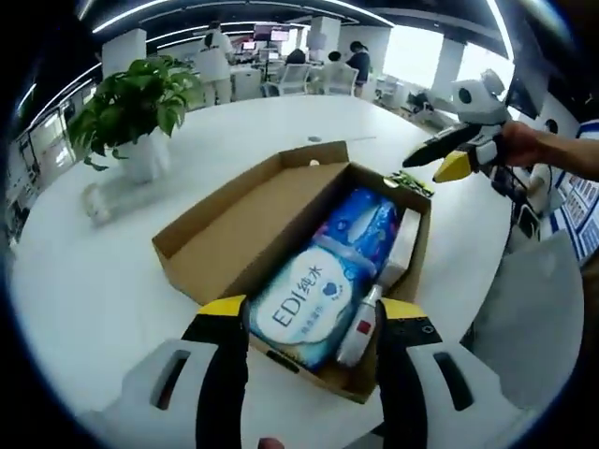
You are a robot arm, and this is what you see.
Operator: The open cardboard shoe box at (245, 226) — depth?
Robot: 241 mm
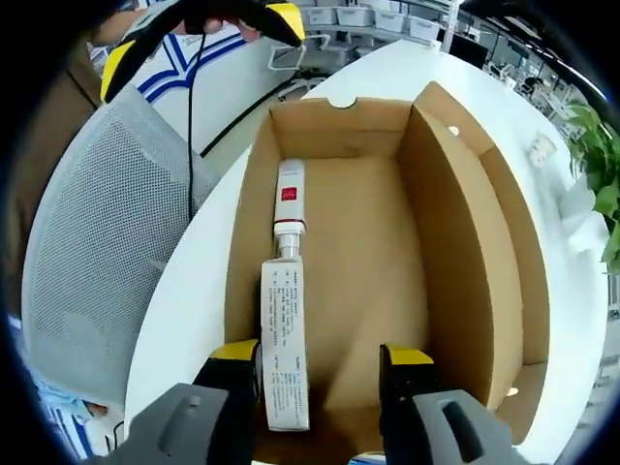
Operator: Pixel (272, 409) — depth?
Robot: 95 mm
